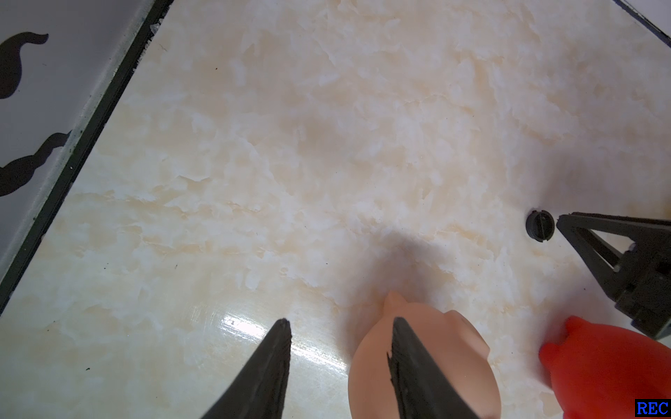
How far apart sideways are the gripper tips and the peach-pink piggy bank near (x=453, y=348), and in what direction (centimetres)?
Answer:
8.2 right
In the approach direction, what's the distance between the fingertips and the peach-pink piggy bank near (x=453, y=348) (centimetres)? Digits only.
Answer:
4.1
